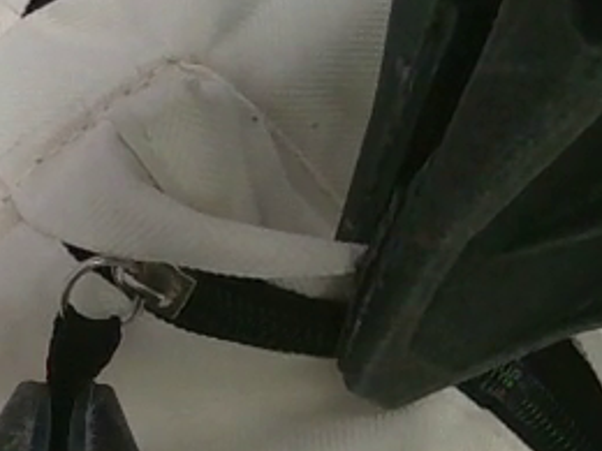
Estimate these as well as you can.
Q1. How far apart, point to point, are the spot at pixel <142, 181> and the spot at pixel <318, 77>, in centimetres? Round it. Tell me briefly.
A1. ~4 centimeters

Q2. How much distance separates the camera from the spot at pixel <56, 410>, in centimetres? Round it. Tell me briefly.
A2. About 13 centimeters.

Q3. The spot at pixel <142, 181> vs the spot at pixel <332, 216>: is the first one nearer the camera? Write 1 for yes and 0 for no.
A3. 1

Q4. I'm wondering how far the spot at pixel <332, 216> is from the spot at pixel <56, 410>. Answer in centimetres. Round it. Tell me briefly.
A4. Straight line: 7 centimeters.

